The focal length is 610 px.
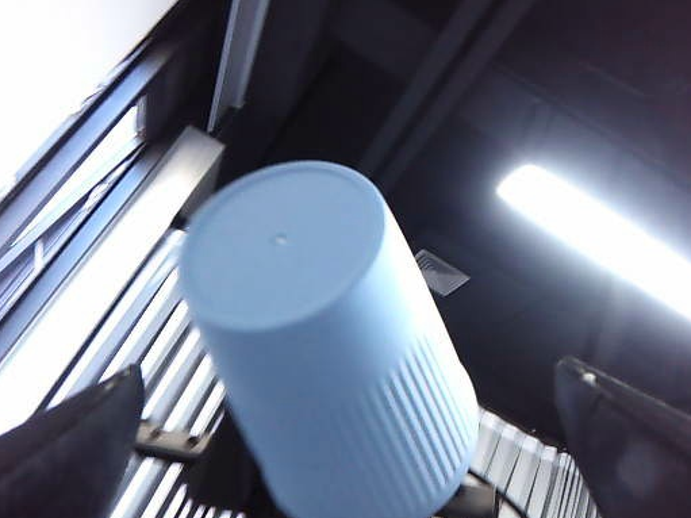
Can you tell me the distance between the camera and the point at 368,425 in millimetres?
207

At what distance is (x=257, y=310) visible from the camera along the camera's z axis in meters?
0.20

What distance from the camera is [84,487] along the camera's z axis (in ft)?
0.35

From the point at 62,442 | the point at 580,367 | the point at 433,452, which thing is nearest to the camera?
the point at 62,442

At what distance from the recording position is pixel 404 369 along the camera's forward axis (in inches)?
8.23

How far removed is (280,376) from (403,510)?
0.220 ft

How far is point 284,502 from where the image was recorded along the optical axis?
0.23 metres

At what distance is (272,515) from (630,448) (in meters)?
0.19

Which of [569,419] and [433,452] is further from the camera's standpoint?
[433,452]

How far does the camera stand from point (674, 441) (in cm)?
9.3

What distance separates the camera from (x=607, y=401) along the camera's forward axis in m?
0.11

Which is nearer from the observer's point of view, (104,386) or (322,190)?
(104,386)

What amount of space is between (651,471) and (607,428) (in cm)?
1.2

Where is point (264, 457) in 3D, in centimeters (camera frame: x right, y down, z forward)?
(-2.9, 7.2, 22.2)

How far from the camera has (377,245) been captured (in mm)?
203

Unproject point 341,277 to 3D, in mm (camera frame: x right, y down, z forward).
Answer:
(-1, 6, 199)

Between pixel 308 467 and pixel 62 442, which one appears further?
pixel 308 467

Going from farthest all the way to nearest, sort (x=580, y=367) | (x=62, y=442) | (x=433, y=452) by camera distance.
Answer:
(x=433, y=452), (x=580, y=367), (x=62, y=442)

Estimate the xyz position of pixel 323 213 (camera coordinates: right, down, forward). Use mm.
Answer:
(-8, -16, 219)

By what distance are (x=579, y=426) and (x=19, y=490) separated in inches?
3.85

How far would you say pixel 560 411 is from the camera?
0.13 metres

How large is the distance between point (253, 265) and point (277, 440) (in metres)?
0.06
